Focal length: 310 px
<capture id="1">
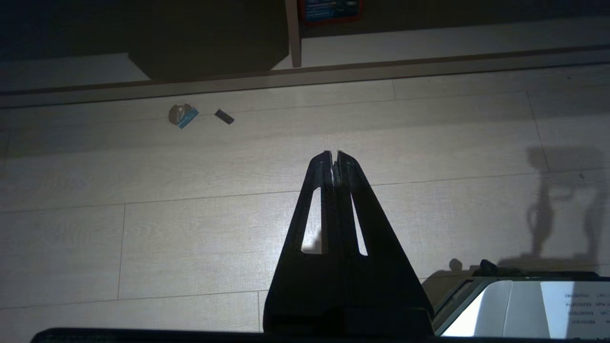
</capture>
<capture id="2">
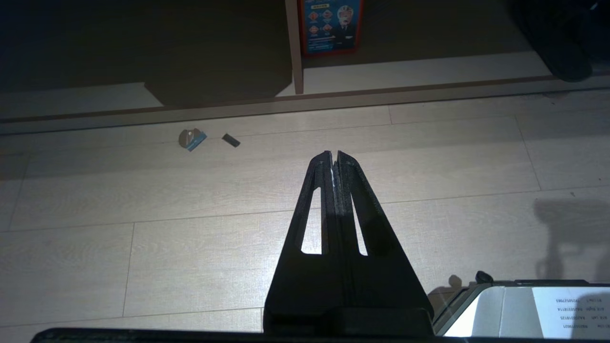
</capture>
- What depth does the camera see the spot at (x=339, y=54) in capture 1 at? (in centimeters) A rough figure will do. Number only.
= 67
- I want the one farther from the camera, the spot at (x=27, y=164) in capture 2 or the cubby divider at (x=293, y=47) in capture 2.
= spot at (x=27, y=164) in capture 2
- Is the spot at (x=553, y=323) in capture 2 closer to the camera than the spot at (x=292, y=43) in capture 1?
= yes
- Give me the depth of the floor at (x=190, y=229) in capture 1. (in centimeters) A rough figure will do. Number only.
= 66
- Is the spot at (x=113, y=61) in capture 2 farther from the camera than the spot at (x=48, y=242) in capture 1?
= yes
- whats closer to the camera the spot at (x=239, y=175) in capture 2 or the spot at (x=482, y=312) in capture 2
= spot at (x=482, y=312) in capture 2
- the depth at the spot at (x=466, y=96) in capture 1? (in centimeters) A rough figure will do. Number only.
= 72
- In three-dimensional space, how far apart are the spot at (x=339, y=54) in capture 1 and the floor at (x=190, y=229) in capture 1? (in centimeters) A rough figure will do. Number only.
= 49
